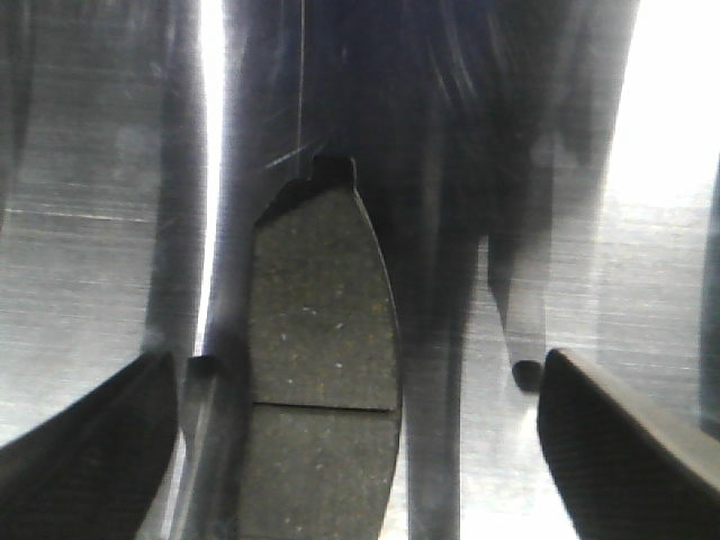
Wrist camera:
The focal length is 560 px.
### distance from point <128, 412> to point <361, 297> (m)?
0.052 metres

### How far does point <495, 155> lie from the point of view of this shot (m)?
0.140 metres

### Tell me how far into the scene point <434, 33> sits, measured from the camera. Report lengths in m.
0.139 metres

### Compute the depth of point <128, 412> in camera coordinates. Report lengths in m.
0.092 metres

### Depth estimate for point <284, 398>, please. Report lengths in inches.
5.0 inches

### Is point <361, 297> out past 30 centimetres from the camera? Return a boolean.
false

